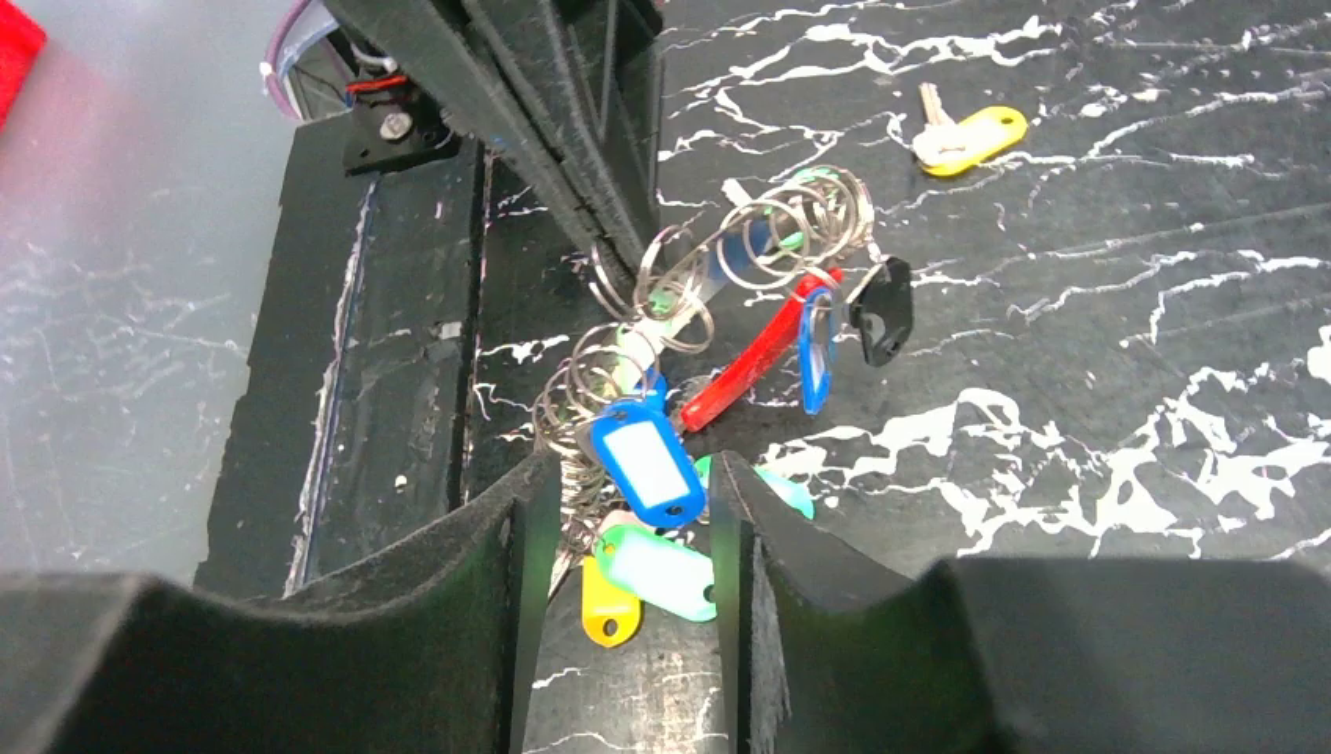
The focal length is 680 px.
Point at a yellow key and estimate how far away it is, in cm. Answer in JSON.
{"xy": [612, 608], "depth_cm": 24.1}
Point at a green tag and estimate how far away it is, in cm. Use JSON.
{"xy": [653, 566], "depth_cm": 23.5}
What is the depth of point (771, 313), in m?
0.283
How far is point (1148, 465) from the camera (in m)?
0.224
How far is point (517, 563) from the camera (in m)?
0.107
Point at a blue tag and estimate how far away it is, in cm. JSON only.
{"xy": [634, 440], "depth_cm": 18.5}
